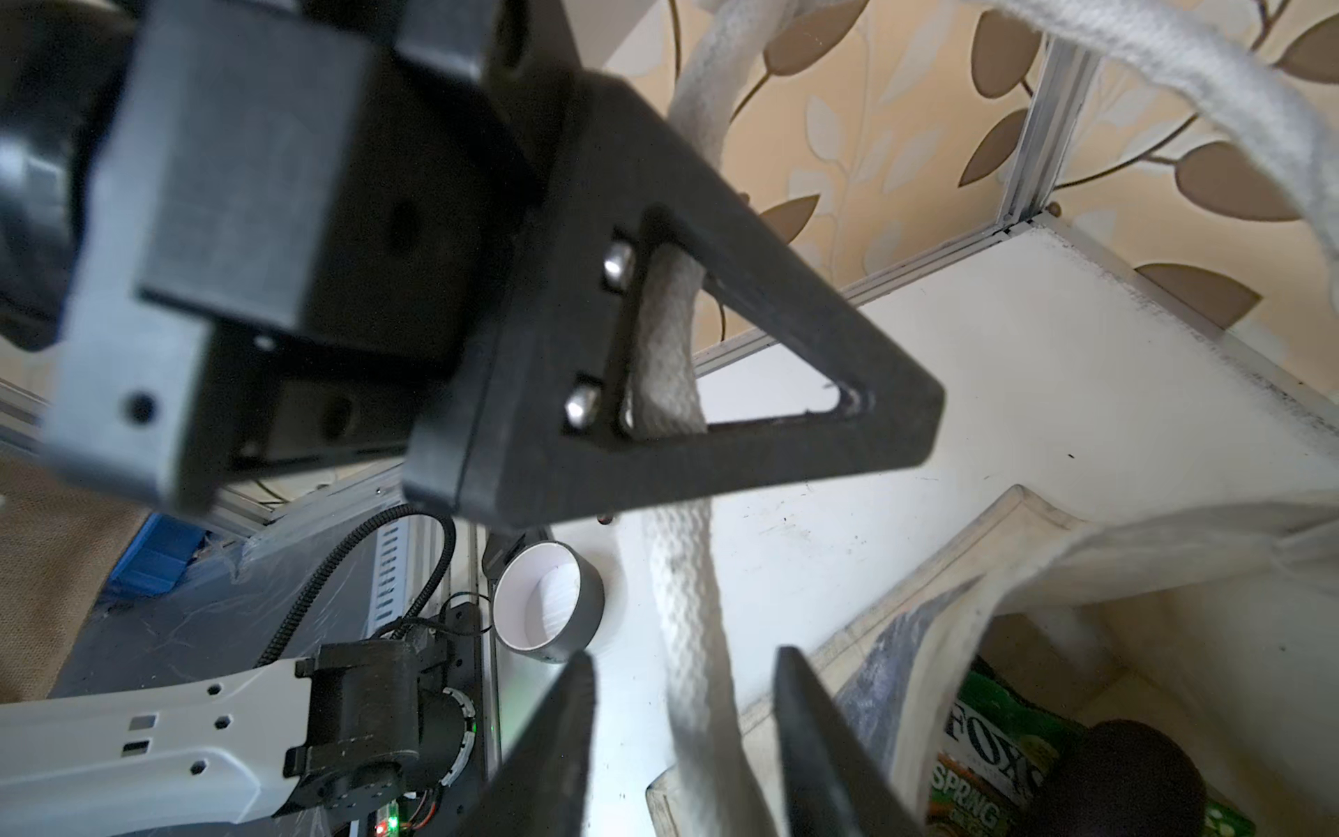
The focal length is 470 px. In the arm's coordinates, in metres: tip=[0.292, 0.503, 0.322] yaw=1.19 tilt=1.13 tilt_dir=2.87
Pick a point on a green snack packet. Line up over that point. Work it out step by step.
Green snack packet: at (969, 809)
Where the gripper would land: (681, 675)
Error right in the picture ≈ 0.099 m
Error up in the picture ≈ -0.025 m
Picture right, in the arm's axes = (cos(yaw), sin(yaw)) = (cos(1.19), sin(1.19)) = (0.372, 0.928)
Picture up, in the arm's axes = (-sin(yaw), cos(yaw)) = (-0.928, 0.372)
Move = error right × picture right + error up × picture up = 0.099 × (0.372, 0.928) + (-0.025) × (-0.928, 0.372) = (0.060, 0.083) m
Target = tip + move = (0.292, 0.503) + (0.060, 0.083) = (0.352, 0.586) m
Length of the move = √(0.060² + 0.083²) = 0.102 m
Lined up before the move (within 0.02 m)? 0.102 ≥ 0.02, so no
